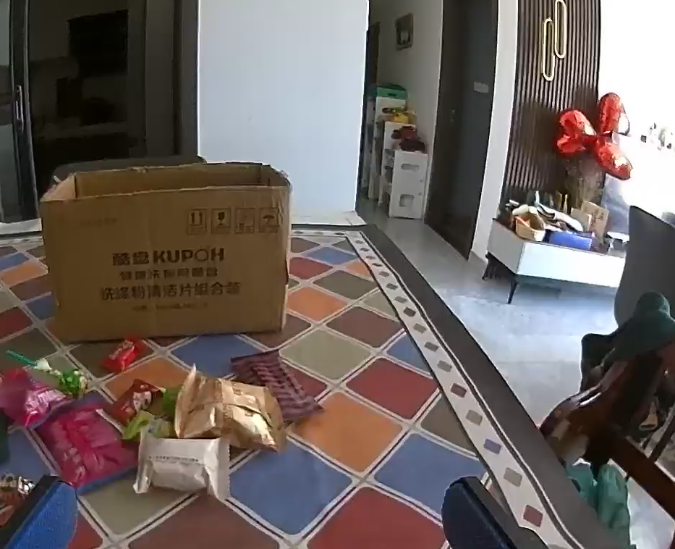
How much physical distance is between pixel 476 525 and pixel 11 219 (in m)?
2.076

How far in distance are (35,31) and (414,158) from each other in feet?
9.767

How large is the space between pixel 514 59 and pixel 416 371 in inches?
101.43

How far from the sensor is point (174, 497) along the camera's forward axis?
0.798 feet

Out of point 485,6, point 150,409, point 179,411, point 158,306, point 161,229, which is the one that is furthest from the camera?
point 485,6

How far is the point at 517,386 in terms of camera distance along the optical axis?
1708mm

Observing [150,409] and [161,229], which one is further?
[161,229]

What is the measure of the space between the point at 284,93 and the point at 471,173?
6.906 ft

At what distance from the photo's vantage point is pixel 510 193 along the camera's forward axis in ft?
8.626

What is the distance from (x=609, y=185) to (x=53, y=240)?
3.085 metres

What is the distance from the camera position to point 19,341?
0.378 m

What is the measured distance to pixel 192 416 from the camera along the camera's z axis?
0.902 feet

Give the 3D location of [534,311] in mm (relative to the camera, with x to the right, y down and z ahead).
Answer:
(1157, 172, 2430)

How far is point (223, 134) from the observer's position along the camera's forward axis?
60.17 inches

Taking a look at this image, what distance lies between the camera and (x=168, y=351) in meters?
0.398

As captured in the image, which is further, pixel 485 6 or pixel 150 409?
pixel 485 6

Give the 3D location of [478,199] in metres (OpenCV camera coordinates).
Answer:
(1.020, -0.555, 3.084)

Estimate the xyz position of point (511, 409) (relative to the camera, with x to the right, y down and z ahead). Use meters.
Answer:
(0.162, 0.114, 0.370)

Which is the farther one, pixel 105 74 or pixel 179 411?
pixel 105 74

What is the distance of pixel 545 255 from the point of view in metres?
2.344

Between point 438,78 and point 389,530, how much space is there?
3.759 m

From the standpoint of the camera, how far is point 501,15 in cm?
237.1

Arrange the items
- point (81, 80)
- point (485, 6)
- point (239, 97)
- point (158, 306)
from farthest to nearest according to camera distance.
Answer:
point (485, 6), point (81, 80), point (239, 97), point (158, 306)
